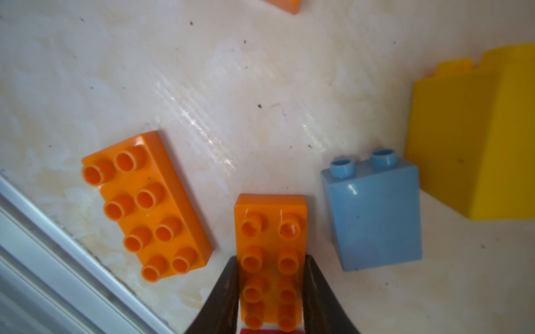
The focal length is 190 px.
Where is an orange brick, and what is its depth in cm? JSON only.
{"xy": [131, 172], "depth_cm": 7.5}
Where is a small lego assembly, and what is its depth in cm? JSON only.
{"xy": [471, 142], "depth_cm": 5.2}
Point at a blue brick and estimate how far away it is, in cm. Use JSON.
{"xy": [372, 189], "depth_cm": 6.9}
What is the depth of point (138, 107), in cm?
8.3
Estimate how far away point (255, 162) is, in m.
0.086
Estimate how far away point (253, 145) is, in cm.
8.4
